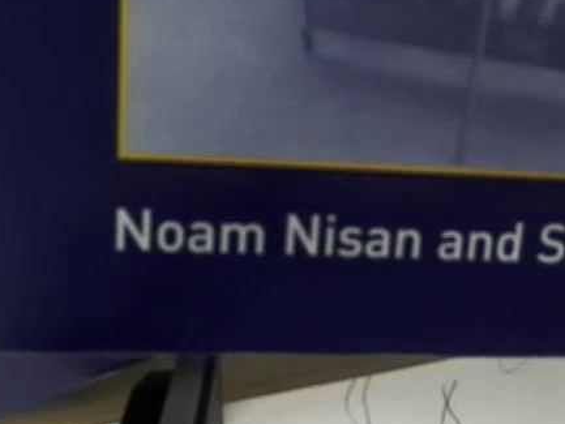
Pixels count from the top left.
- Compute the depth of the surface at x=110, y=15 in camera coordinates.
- 11.0cm
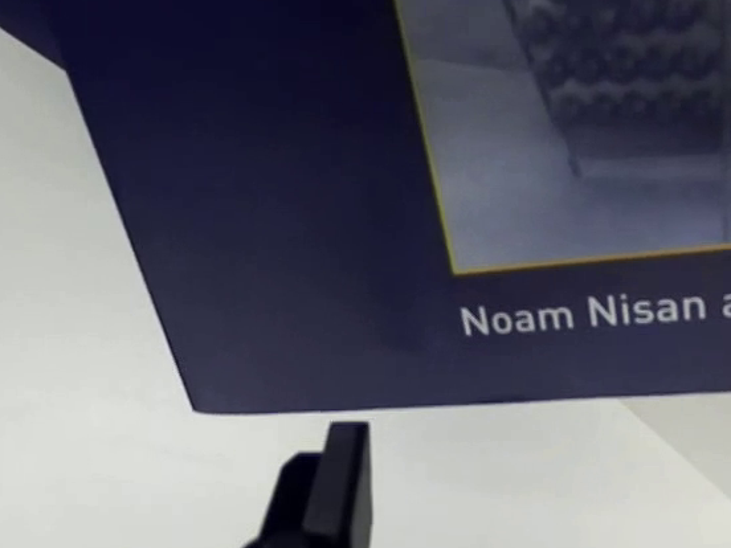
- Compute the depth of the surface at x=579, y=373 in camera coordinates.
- 16.2cm
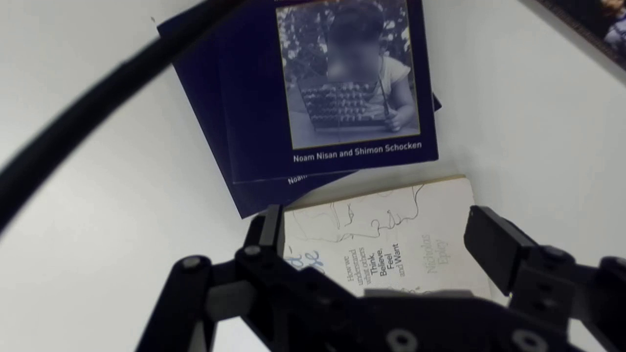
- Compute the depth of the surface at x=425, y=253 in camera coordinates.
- 35.2cm
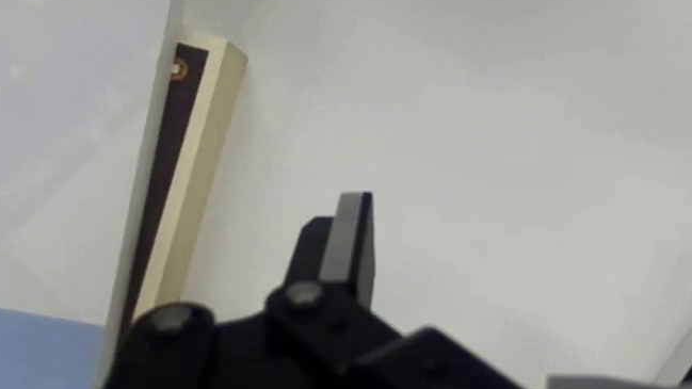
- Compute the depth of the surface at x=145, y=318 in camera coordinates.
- 11.6cm
